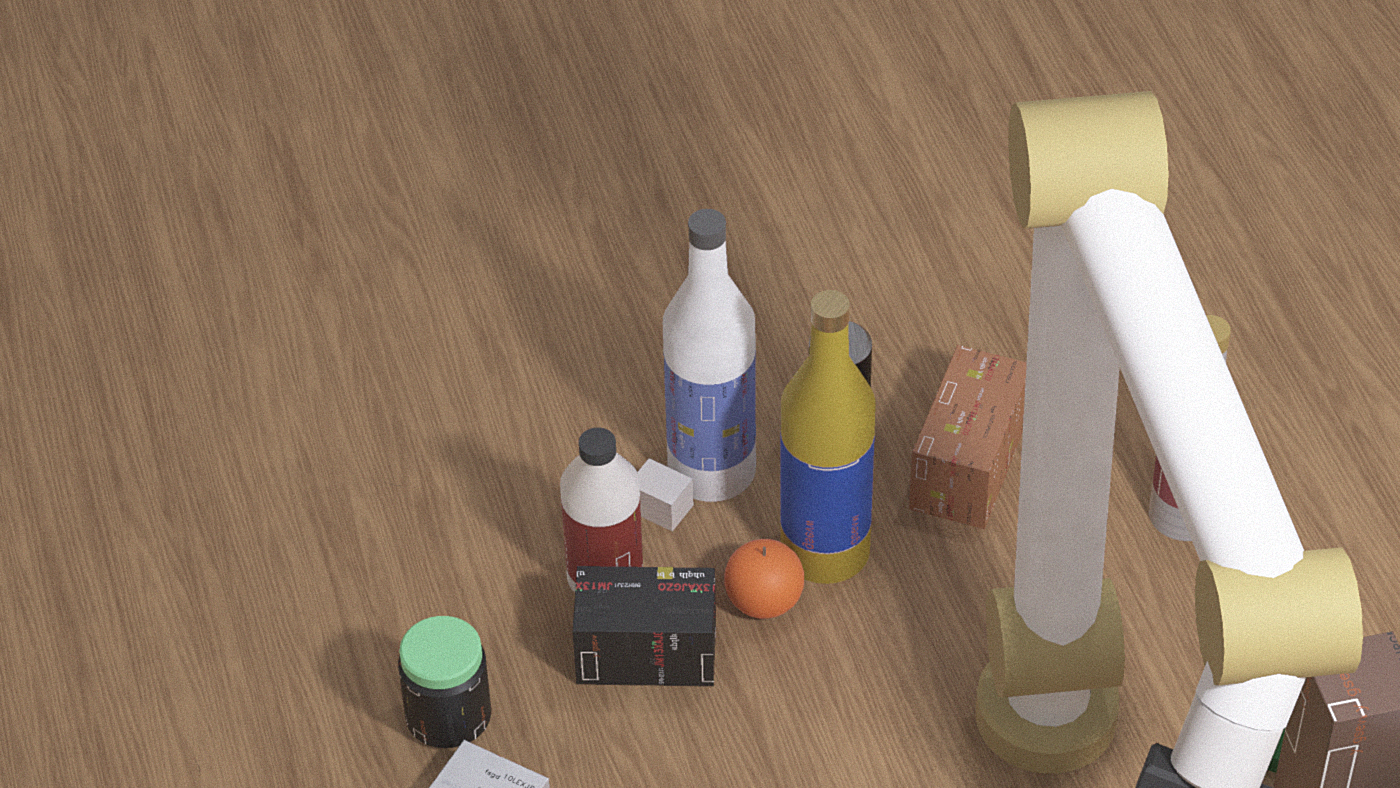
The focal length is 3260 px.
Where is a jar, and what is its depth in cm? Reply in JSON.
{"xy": [444, 682], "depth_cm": 255.3}
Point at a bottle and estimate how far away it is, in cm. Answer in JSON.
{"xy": [600, 507], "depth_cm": 262.7}
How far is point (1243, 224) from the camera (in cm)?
300.0
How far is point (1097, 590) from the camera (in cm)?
249.1
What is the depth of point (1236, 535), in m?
2.182
